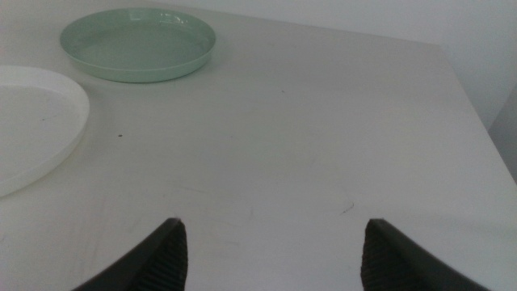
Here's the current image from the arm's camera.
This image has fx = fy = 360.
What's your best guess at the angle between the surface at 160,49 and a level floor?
1°

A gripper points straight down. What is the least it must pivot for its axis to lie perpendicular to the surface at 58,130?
1°

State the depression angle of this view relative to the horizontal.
39°

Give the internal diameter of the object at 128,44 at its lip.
175 mm

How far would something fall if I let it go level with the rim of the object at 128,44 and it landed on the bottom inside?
18 mm

